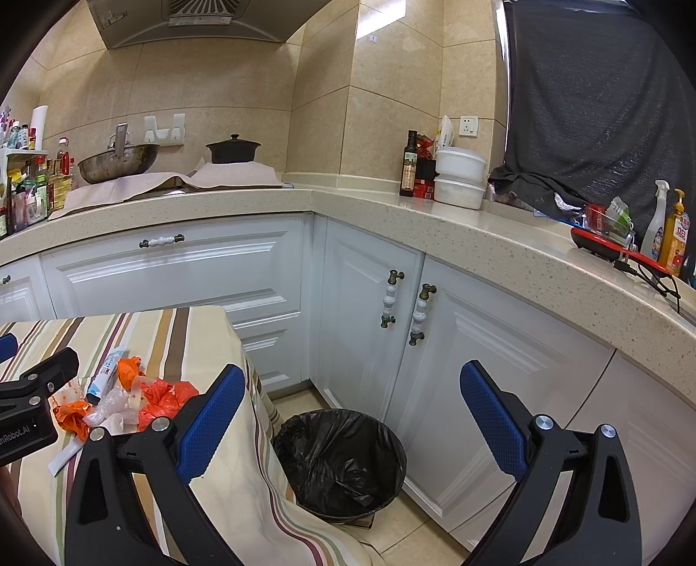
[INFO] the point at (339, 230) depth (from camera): 643 mm.
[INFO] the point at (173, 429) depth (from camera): 65 mm.
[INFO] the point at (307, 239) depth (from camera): 753 mm.
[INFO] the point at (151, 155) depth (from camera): 588 mm.
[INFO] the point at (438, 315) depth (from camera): 436 mm.
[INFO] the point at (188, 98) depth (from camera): 740 mm.
